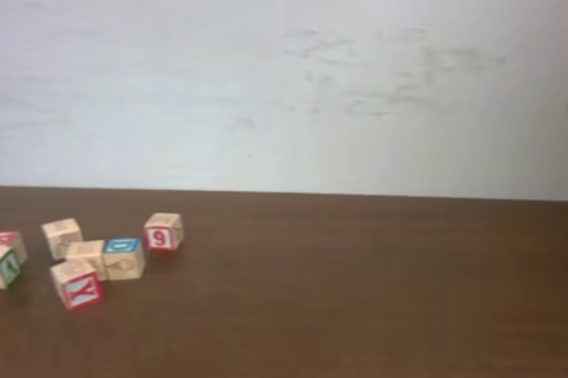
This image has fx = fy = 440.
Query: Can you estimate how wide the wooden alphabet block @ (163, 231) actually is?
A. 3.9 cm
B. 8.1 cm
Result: A.
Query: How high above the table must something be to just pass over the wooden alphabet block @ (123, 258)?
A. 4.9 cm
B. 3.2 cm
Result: B.
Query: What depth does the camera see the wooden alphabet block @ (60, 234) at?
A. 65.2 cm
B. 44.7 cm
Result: B.
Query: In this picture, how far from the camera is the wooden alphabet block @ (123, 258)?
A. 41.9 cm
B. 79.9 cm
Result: A.
